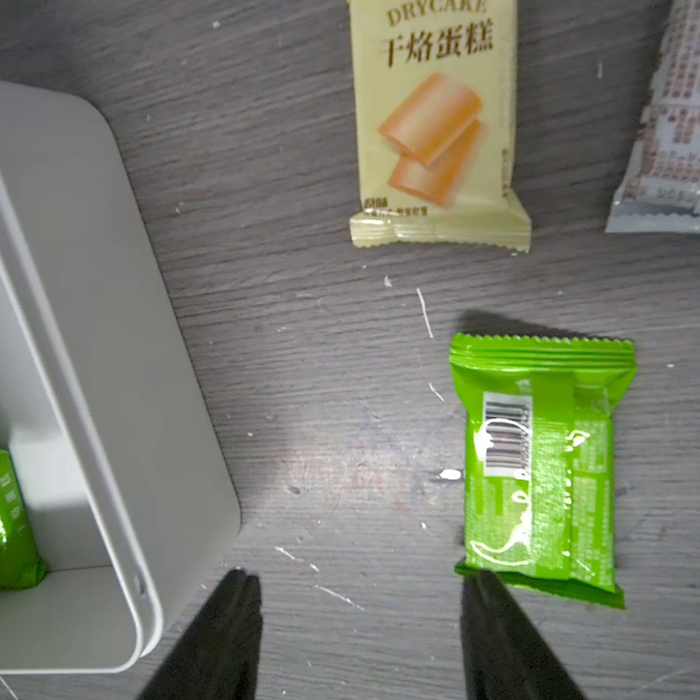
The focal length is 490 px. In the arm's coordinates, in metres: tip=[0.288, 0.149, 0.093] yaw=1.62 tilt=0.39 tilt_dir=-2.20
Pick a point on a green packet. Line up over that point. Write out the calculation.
Green packet: pixel (539, 472)
Where the gripper would land: (451, 413)
Error right in the picture: about 0.031 m
Error up in the picture: about -0.009 m
Picture right, in the arm's axes = (cos(yaw), sin(yaw)) = (cos(1.62), sin(1.62)) = (-0.049, 0.999)
Picture up, in the arm's axes = (-sin(yaw), cos(yaw)) = (-0.999, -0.049)
Move = error right * picture right + error up * picture up = 0.031 * (-0.049, 0.999) + (-0.009) * (-0.999, -0.049) = (0.007, 0.031) m
Goal = tip + move = (0.288, 0.149) + (0.007, 0.031) = (0.295, 0.180) m
Distance to move = sqrt(0.007^2 + 0.031^2) = 0.032 m
Lined up before the move (within 0.02 m)? 0.032 >= 0.02, so no
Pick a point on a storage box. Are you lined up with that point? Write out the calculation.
Storage box: pixel (59, 296)
Where the gripper would land: (451, 413)
Error right in the picture: about -0.101 m
Error up in the picture: about 0.043 m
Picture right, in the arm's axes = (cos(yaw), sin(yaw)) = (cos(1.62), sin(1.62)) = (-0.049, 0.999)
Picture up, in the arm's axes = (-sin(yaw), cos(yaw)) = (-0.999, -0.049)
Move = error right * picture right + error up * picture up = -0.101 * (-0.049, 0.999) + 0.043 * (-0.999, -0.049) = (-0.038, -0.103) m
Goal = tip + move = (0.288, 0.149) + (-0.038, -0.103) = (0.250, 0.046) m
Distance to move = sqrt((-0.038)^2 + (-0.103)^2) = 0.110 m
Lined up (within 0.02 m)? 0.110 >= 0.02, so no
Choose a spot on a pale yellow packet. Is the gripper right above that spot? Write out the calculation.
Pale yellow packet: pixel (438, 79)
Where the gripper would land: (451, 413)
Error right in the picture: about -0.004 m
Error up in the picture: about 0.099 m
Picture right, in the arm's axes = (cos(yaw), sin(yaw)) = (cos(1.62), sin(1.62)) = (-0.049, 0.999)
Picture up, in the arm's axes = (-sin(yaw), cos(yaw)) = (-0.999, -0.049)
Move = error right * picture right + error up * picture up = -0.004 * (-0.049, 0.999) + 0.099 * (-0.999, -0.049) = (-0.099, -0.009) m
Goal = tip + move = (0.288, 0.149) + (-0.099, -0.009) = (0.189, 0.140) m
Distance to move = sqrt((-0.099)^2 + (-0.009)^2) = 0.099 m
Lined up (within 0.02 m)? 0.099 >= 0.02, so no
